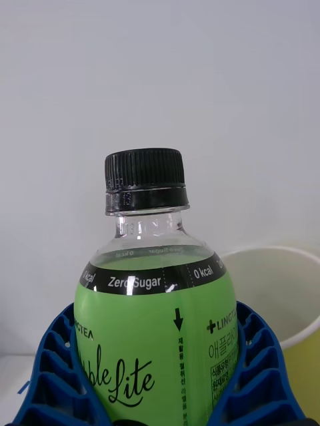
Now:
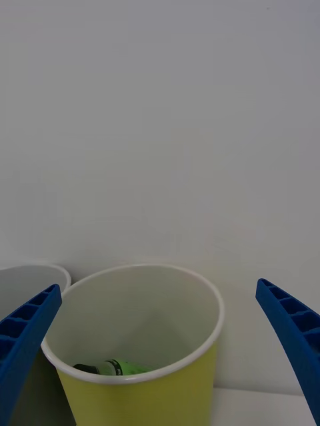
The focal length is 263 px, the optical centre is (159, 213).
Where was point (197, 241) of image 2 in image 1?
[285, 211]
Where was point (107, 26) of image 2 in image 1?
[148, 39]
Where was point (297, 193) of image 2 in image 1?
out of view
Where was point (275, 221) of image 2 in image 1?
out of view
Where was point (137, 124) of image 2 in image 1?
[197, 116]
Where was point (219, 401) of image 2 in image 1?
out of view
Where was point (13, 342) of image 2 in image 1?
on the gripper
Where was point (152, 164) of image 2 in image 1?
[220, 149]
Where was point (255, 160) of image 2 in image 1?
out of view
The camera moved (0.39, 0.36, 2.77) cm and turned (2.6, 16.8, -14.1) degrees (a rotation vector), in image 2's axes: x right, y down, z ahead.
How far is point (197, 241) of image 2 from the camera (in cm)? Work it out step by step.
In image 1: (285, 211)
Lens distortion: small
With the camera's turn undone = (285, 211) rotated by (-2.6, -16.8, 14.1) degrees = (196, 242)
Shift in x = 196 - 197 = -1 px, too small to triangulate
Depth by eye ≈ 37.2 cm
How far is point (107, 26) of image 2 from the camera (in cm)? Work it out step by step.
In image 1: (148, 39)
Lens distortion: too large to triangulate
Depth by eye ≈ 30.6 cm
